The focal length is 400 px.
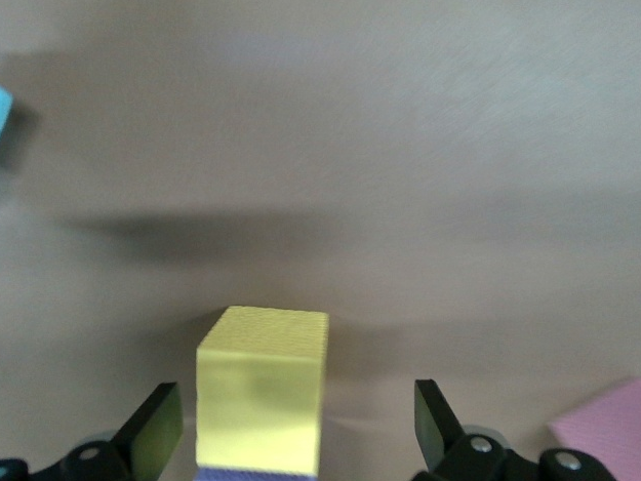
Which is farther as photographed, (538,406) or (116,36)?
(538,406)

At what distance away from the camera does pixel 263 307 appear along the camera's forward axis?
0.240m

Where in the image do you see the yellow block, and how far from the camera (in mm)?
(264, 388), 168 mm

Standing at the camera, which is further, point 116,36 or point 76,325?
point 76,325

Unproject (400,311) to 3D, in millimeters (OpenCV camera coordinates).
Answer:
(48, 42, 237)

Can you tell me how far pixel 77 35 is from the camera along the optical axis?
215 millimetres

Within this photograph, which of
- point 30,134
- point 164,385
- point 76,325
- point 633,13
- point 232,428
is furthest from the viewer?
point 76,325

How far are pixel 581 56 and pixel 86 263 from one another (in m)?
0.301

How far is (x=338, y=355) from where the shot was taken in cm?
24.5

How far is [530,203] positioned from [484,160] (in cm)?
3.6

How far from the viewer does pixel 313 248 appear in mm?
232

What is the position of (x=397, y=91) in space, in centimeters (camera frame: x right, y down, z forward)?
(4.1, -8.0, 21.3)

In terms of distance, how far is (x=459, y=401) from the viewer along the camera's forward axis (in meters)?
0.247

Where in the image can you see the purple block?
[256,478]

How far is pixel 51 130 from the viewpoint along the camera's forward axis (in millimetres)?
225

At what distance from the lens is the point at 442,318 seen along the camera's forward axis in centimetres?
23.7

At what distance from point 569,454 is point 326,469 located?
20.4 cm

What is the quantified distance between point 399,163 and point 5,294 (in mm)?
253

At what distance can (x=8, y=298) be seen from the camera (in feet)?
0.811
